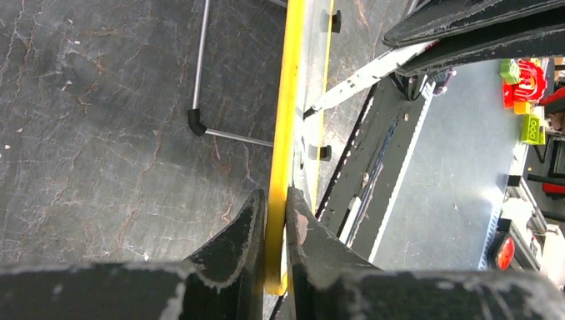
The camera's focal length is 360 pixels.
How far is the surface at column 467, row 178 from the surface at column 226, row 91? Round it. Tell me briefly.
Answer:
It comes to 55 centimetres.
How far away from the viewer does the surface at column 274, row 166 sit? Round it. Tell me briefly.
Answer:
About 13 centimetres.
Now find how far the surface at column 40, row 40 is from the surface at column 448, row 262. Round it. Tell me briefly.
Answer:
I'd say 67 centimetres.
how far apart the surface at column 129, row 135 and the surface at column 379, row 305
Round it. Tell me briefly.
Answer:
Roughly 30 centimetres.
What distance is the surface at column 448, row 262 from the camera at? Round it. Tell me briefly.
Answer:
Around 65 centimetres.
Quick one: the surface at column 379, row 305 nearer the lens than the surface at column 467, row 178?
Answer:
Yes.
